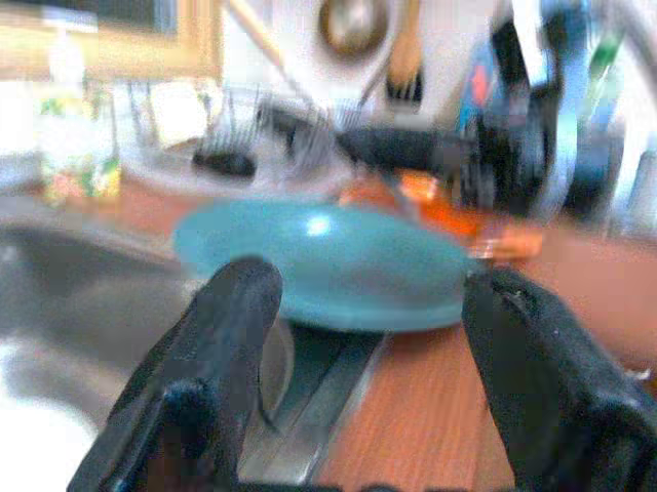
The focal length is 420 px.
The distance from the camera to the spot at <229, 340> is 6.6 cm.
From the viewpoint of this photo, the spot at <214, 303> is 7.4 cm away.
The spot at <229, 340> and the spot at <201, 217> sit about 28.5 cm from each other.
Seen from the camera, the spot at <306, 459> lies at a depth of 17.8 cm.
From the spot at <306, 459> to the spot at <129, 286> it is 26.0 cm.
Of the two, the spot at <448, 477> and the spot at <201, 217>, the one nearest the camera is the spot at <448, 477>.
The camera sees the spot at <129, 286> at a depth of 36.8 cm.
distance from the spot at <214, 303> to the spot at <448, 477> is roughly 15.8 cm
